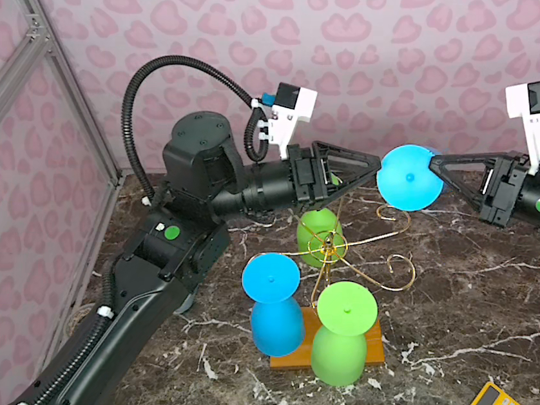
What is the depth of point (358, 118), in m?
1.14
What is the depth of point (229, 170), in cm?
48.4
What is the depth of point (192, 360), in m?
0.92
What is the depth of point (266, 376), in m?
0.90
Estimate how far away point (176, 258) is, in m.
0.46
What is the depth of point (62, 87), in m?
1.03
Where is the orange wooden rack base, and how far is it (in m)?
(374, 343), 0.918 m
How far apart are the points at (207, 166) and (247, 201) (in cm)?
7.2
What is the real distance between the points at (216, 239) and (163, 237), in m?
0.05
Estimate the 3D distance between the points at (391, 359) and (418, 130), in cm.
55.1
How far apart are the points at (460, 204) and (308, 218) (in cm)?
51.7
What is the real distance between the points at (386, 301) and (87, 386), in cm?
66.9
